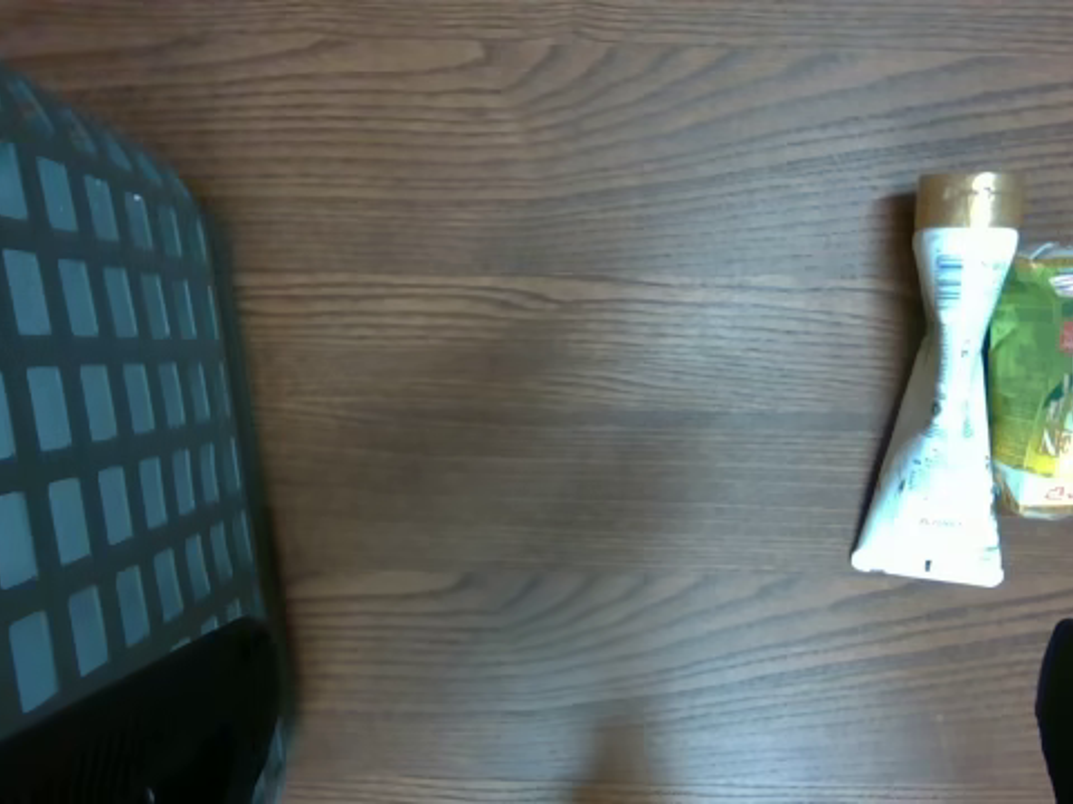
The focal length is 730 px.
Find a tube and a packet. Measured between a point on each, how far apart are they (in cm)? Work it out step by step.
Tube: at (928, 525), depth ≈ 37.6 cm
Packet: at (1069, 282), depth ≈ 33.4 cm
Difference across the image ≈ 13.0 cm
Depth difference = 37.6 − 33.4 = 4.2 cm
Distance = √(difference across the image² + depth difference²) = √(13.0² + 4.2²) = 13.7 cm
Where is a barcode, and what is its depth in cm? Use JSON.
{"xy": [948, 264], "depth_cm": 33.9}
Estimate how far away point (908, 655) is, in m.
0.407
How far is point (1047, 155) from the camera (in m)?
0.386
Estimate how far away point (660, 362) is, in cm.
39.4
